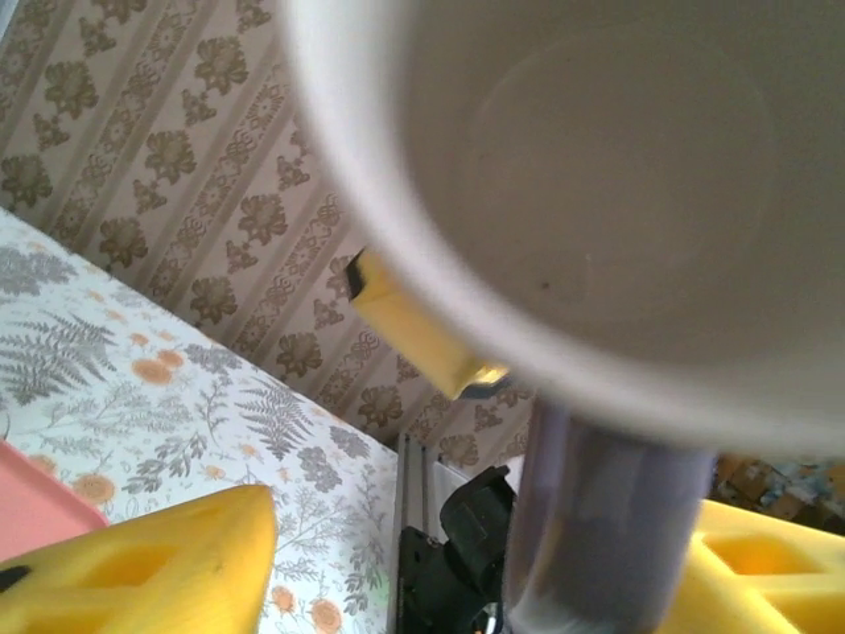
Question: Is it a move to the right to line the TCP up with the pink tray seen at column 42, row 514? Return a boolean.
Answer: false

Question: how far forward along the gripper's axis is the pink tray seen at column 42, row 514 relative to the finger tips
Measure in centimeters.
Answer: about 17.3 cm

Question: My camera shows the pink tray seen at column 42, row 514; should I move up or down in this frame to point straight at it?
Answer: down

